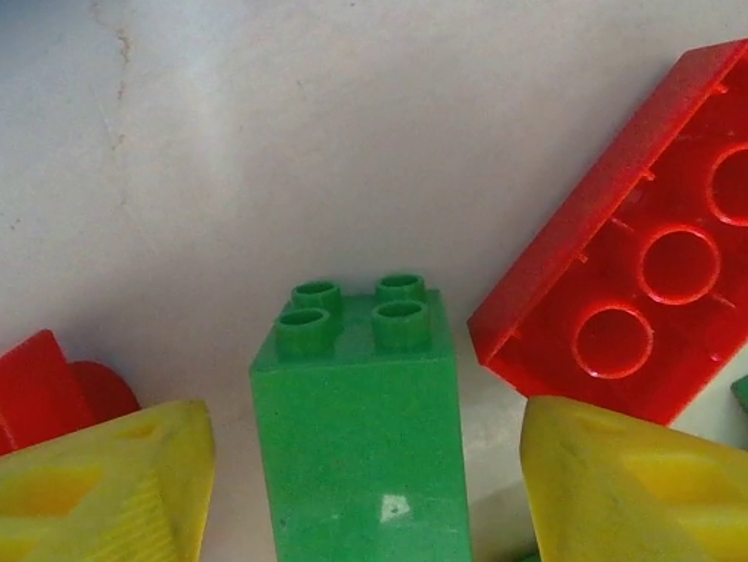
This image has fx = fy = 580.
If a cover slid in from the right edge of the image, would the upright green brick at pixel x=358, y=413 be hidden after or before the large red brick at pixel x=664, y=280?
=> after
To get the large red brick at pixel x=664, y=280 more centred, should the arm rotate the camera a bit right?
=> yes
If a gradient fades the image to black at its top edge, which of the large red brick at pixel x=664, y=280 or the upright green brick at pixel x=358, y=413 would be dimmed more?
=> the large red brick
